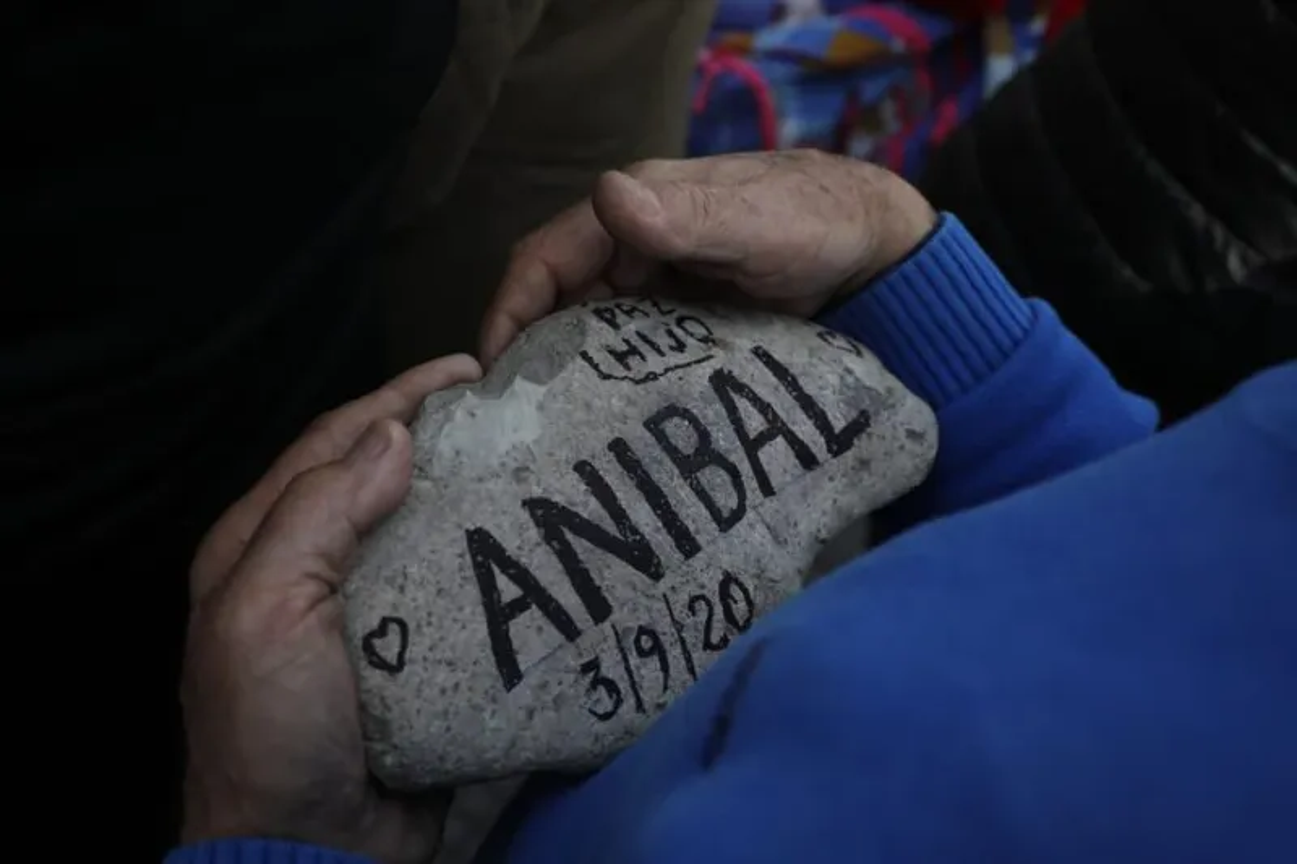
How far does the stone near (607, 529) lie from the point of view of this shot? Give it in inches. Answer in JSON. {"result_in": 27.2}
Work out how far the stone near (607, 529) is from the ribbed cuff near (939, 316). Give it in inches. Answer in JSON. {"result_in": 8.1}
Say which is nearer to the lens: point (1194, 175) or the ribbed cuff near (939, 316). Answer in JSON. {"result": "ribbed cuff near (939, 316)"}
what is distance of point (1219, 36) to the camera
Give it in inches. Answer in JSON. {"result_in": 40.1}
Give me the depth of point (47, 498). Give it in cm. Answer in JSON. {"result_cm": 74.2}
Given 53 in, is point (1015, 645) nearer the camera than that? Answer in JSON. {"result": true}
